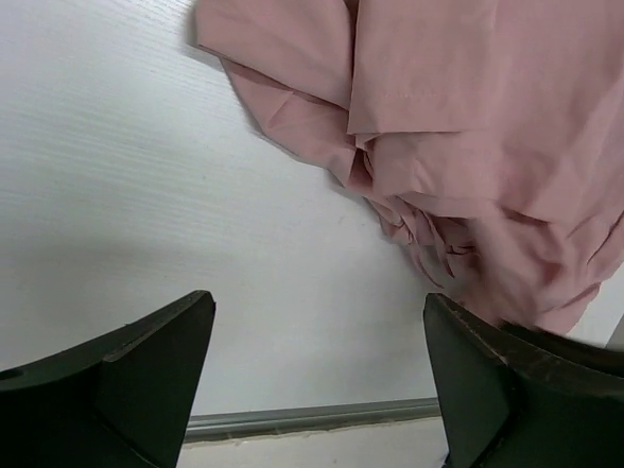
estimated depth of the grey strip seen at (308, 417): 0.443 metres
the trousers seen at (499, 123) lateral side: right
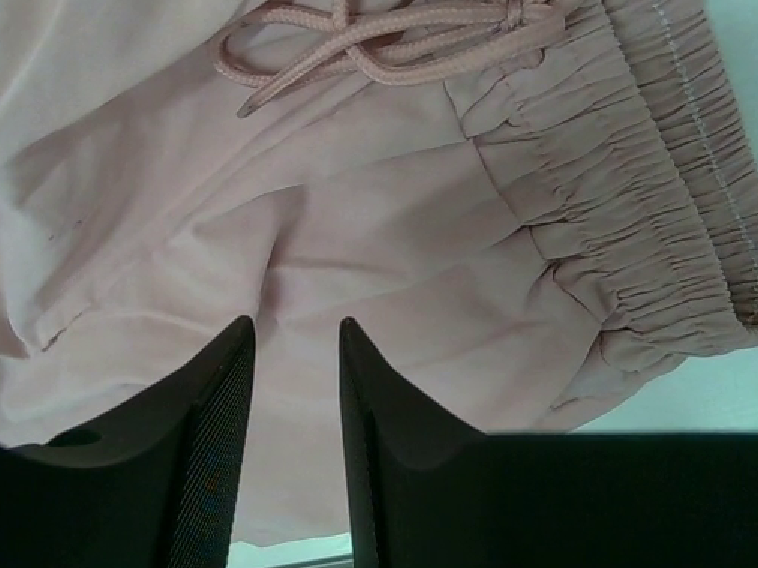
estimated depth of the waistband seen at (650, 162): 0.164 metres
the waistband seen at (650, 162) lateral side: right
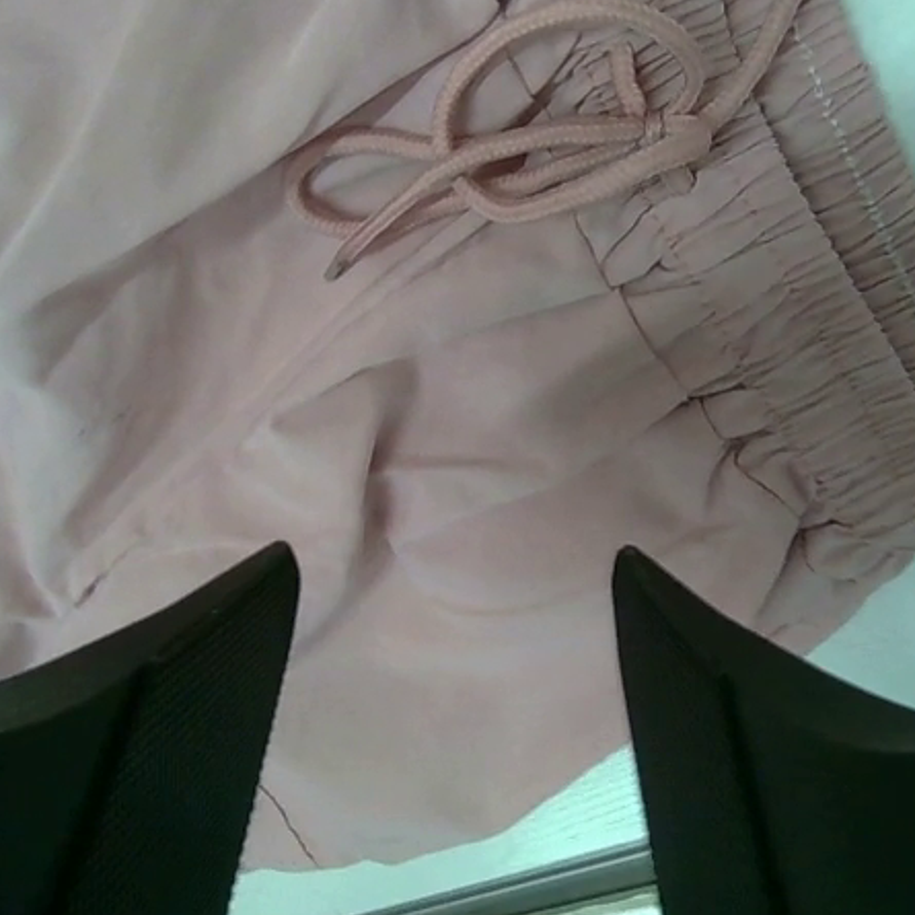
estimated depth of the gathered elastic waistband seen at (858, 313): 0.181 metres
the gathered elastic waistband seen at (858, 313) lateral side: right
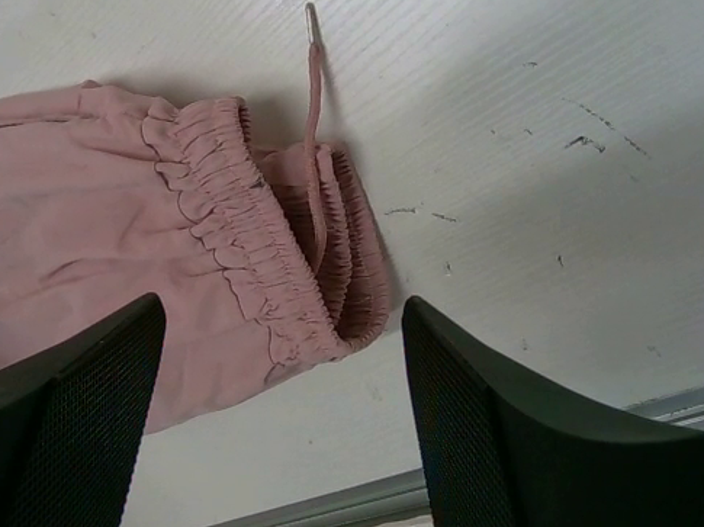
estimated depth of the gathered waist seen at (276, 263): 0.261 metres
